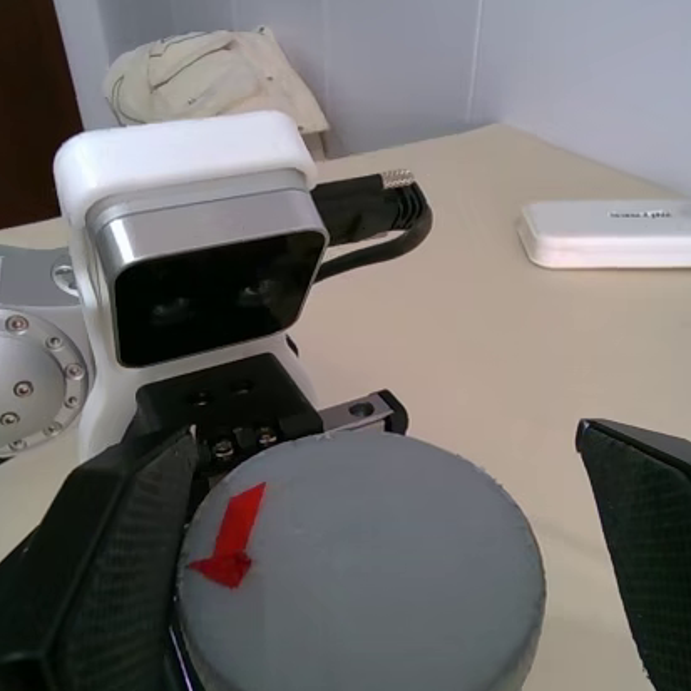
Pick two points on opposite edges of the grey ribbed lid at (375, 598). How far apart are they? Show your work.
Physical span ~ 4.4 cm
Endpoints: (179, 598), (544, 598)
Span in the image = 544 - 179 = 365 px
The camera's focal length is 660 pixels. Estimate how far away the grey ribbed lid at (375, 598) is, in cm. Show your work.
Distance from the camera = focal length * physical span / span in the image = 660 * 4.4 / 365 = 8.0 cm
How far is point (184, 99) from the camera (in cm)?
107.8
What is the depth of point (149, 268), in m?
0.109
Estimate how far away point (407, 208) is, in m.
0.158
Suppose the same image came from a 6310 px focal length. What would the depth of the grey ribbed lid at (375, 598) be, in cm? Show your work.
Distance from the camera = focal length * physical span / span in the image = 6310 * 4.4 / 365 = 76.1 cm
